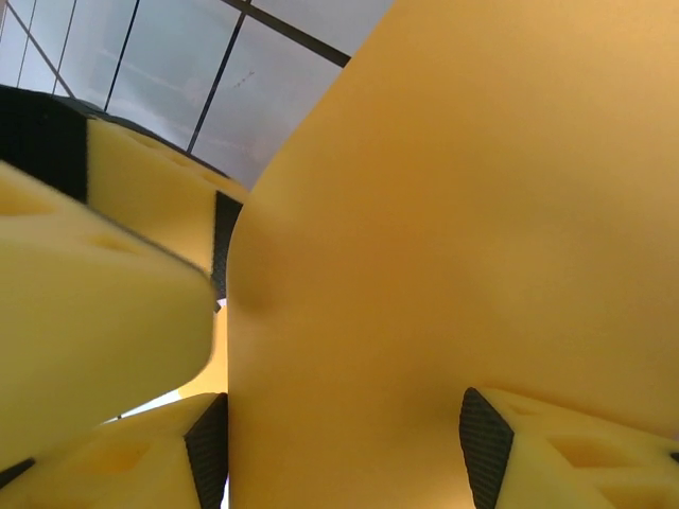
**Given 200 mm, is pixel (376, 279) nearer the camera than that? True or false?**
true

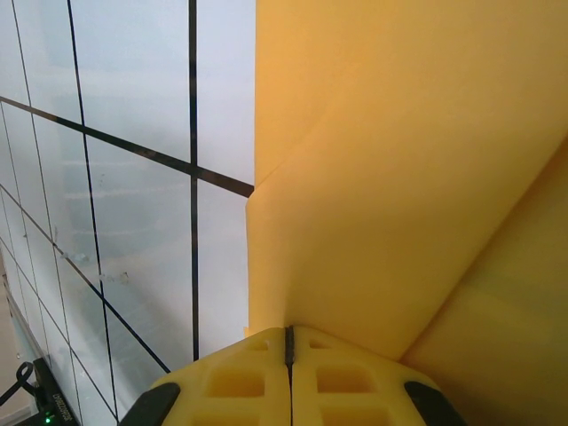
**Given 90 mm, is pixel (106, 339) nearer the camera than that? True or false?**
false

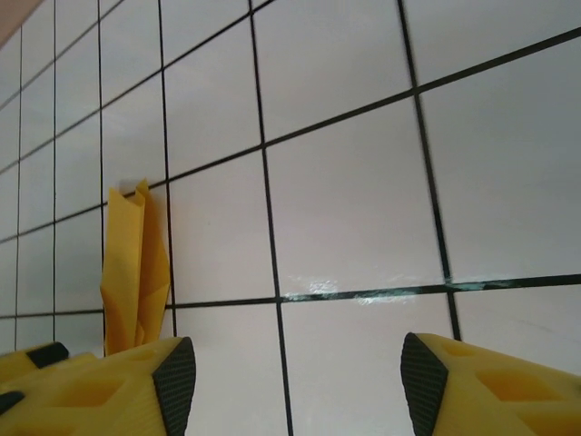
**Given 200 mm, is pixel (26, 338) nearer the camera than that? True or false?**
false

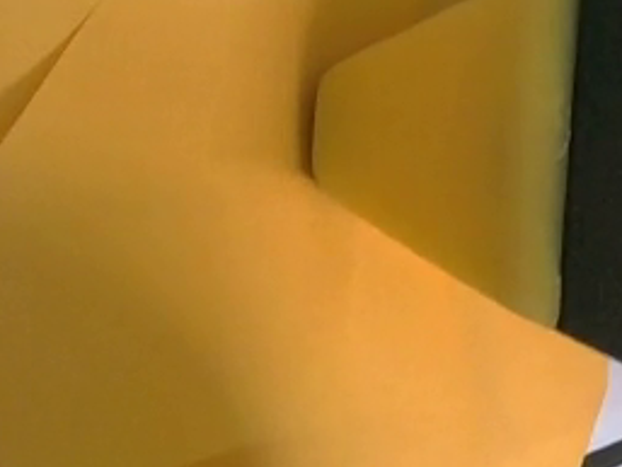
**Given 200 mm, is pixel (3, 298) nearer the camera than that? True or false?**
true

